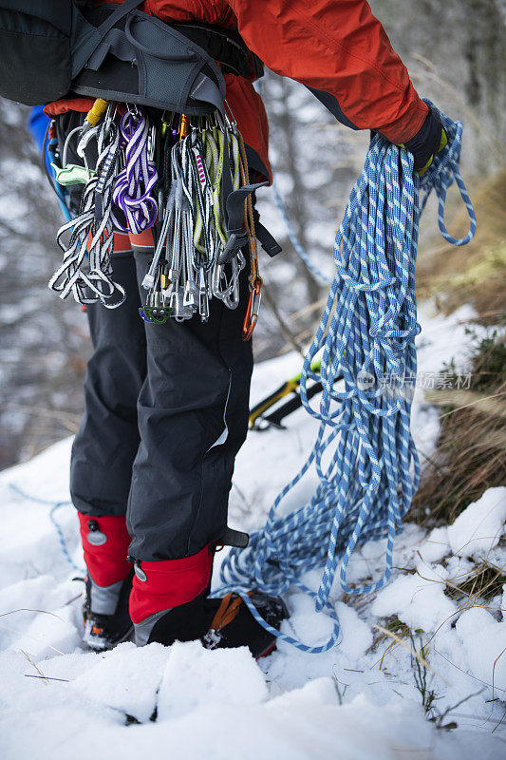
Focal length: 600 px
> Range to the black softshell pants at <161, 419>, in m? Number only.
1.015
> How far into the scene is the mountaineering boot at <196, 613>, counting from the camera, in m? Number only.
1.087
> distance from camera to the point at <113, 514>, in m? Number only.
1.180
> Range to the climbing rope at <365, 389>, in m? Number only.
1.100
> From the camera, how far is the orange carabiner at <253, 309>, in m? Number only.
1.072
